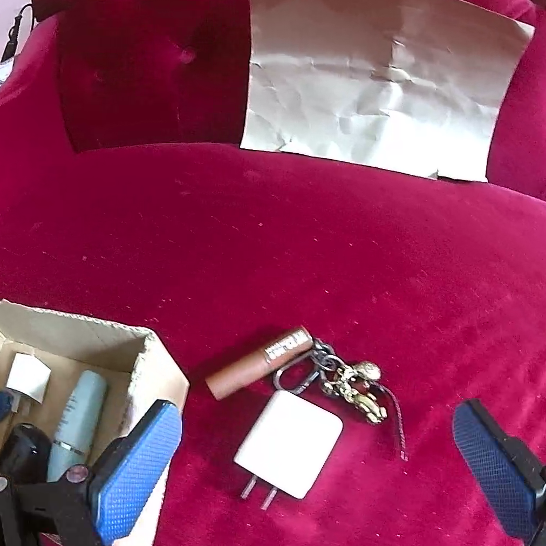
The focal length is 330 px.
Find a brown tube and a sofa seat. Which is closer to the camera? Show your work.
Brown tube: pixel (261, 369), depth ≈ 20.3 cm
Sofa seat: pixel (434, 267), depth ≈ 26.7 cm
Compare the depths: 20.3 < 26.7
Answer: brown tube
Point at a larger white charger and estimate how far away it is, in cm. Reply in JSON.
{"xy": [291, 445], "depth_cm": 16.6}
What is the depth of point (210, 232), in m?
0.288
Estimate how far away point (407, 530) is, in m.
0.156
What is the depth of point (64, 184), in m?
0.362
